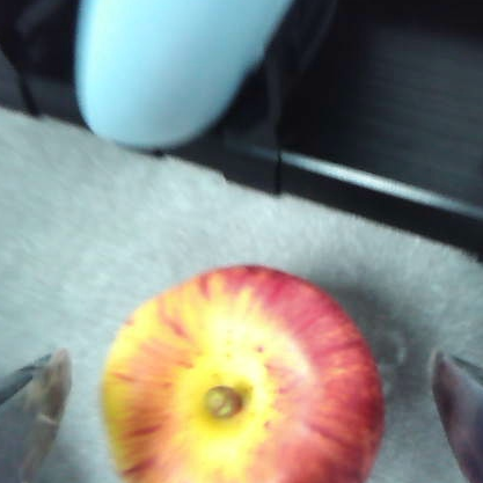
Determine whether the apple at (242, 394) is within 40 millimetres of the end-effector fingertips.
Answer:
yes
